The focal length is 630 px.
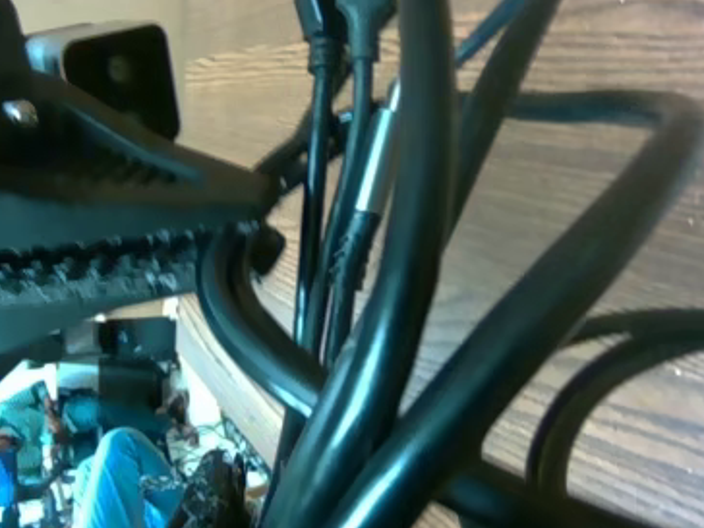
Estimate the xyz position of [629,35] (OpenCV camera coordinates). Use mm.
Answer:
(124, -104, 300)

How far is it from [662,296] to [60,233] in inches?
10.33

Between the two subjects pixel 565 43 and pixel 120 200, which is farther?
pixel 565 43

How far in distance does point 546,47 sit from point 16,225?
29.9cm

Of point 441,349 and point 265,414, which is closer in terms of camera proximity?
point 441,349

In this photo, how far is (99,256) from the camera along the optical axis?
11.8 centimetres

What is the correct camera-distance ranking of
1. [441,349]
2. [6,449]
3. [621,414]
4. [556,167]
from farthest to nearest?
1. [6,449]
2. [441,349]
3. [556,167]
4. [621,414]

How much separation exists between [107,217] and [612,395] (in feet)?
0.897

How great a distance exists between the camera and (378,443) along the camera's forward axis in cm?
6.9

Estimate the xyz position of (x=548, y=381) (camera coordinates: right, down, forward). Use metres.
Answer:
(0.102, 0.062, 0.348)

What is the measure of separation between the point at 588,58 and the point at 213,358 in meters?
0.582

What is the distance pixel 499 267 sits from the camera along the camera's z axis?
0.372m

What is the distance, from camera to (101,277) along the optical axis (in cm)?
11.6

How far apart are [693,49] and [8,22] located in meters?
0.262

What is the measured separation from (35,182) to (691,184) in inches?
10.33

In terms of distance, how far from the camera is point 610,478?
1.045 ft

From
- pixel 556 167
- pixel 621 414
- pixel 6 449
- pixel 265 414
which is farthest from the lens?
pixel 6 449

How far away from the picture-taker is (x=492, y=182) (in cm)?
37.4

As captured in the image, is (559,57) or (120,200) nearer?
(120,200)

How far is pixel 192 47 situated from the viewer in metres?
0.821

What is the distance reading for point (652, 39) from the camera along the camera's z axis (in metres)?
0.290

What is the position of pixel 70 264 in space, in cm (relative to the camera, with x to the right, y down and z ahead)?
(-5.5, 0.0, 11.7)

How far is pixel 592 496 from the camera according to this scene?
1.069 feet
